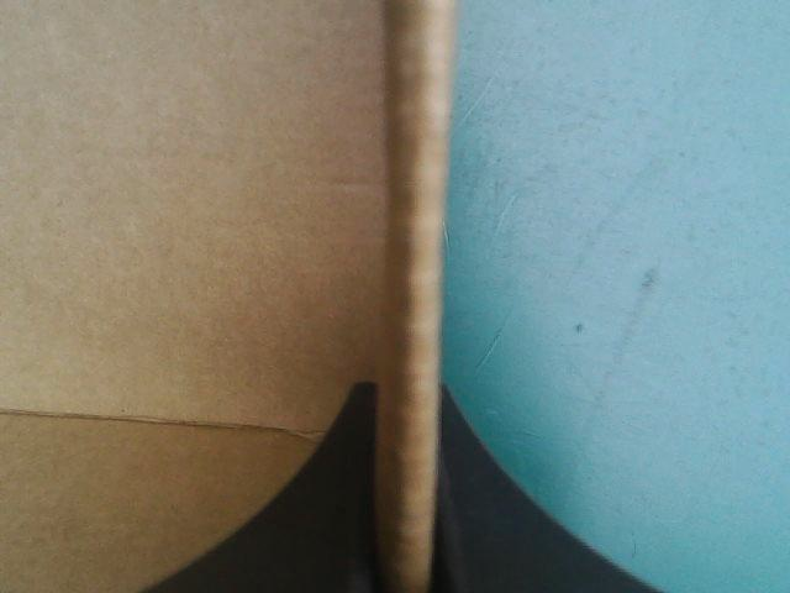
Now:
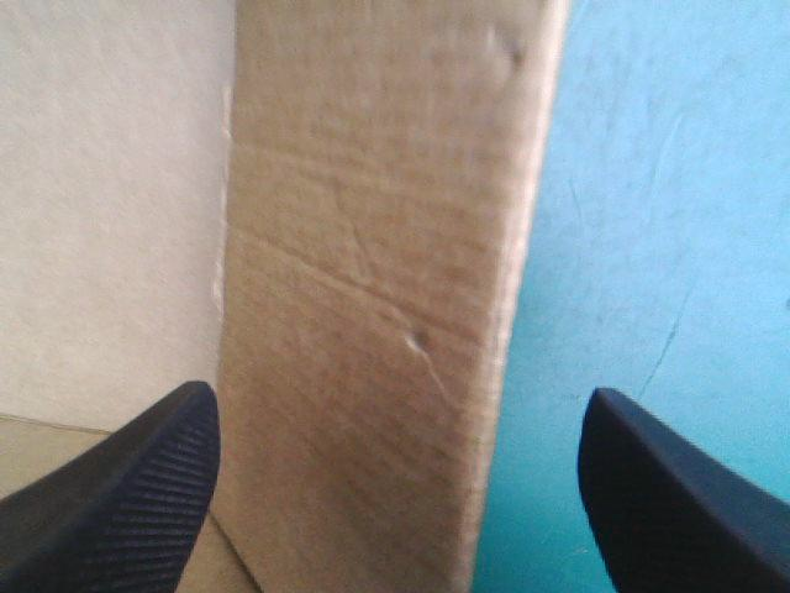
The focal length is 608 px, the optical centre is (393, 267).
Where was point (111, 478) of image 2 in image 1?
on the gripper
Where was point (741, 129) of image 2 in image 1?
[552, 205]
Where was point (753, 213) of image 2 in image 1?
[556, 261]
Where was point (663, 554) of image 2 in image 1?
on the gripper
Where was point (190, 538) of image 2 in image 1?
on the gripper
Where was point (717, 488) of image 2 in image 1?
on the gripper
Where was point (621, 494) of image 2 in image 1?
on the gripper
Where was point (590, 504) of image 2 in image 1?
on the gripper
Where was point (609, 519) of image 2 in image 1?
on the gripper
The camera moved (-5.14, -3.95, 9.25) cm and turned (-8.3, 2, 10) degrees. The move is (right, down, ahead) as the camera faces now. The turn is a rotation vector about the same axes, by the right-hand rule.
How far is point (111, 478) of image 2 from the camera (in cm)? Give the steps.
Match in image 1: it moves with the camera, so can't triangulate
Depth by eye ≈ 8.3 cm
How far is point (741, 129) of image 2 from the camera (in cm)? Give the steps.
Match in image 1: (552, 205)
Lens distortion: small
With the camera's turn undone = (552, 205) rotated by (8.3, -2, -10) degrees = (513, 90)
Shift in x = 513 - 741 = -228 px
Pixels from centre = 513 - 393 = 120 px
Depth = (focal length × move right - pixels from centre × move ahead) / shift = (608 × (-5.14) - 120 × 9.25) / (-228) = (-3125.12 - 1110) / (-228) = -4235.12 / (-228) = 18.6 cm
